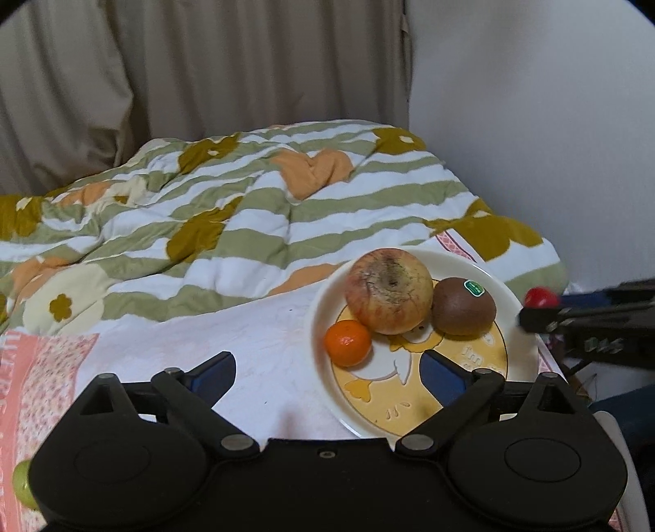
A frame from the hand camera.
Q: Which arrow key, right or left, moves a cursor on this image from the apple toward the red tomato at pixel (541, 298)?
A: Right.
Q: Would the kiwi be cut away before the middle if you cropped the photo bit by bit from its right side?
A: Yes.
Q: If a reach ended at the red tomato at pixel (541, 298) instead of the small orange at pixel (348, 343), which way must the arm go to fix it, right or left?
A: Left.
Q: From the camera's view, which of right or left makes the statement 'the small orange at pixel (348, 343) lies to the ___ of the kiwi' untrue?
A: Right.
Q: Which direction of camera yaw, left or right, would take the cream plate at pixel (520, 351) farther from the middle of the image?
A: Left.
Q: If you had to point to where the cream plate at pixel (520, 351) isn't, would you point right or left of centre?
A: Left.
